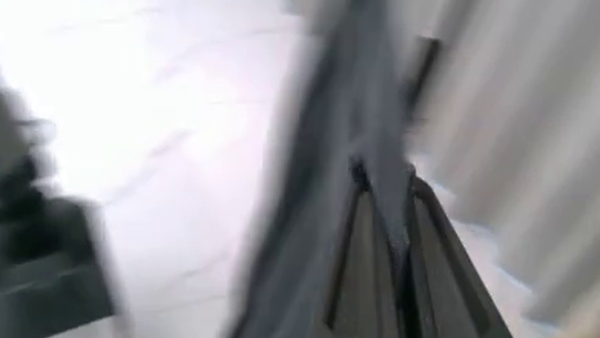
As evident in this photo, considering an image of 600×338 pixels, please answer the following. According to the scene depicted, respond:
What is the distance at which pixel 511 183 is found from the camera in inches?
56.19

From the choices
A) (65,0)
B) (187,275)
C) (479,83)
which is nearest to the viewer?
(187,275)

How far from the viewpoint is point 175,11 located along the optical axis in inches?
87.04

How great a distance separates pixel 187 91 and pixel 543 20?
1178mm

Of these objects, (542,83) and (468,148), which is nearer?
(542,83)

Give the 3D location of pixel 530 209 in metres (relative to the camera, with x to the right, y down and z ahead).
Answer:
(0.673, 0.118, 1.389)

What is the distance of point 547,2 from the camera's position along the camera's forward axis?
1.25 m

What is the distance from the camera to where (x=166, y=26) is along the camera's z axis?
2102mm

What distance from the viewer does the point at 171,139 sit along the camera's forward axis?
1617 mm

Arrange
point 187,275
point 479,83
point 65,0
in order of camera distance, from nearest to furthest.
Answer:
point 187,275 → point 479,83 → point 65,0

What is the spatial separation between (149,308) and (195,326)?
4.56 inches

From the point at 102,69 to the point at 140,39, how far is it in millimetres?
256

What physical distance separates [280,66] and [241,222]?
0.87 metres

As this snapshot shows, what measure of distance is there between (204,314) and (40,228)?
2.018 feet

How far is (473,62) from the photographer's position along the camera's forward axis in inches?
60.23

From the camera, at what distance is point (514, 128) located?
139.2cm

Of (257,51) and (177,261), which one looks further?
(257,51)

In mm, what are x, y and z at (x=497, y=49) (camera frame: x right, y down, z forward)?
(583, -350, 1430)

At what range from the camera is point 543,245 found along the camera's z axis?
1.36m

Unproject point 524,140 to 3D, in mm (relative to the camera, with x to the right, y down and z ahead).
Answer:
(643, -82, 1376)

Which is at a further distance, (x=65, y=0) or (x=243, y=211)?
(x=65, y=0)

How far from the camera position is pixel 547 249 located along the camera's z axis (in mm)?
1353

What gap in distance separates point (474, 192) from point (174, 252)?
92.7 cm
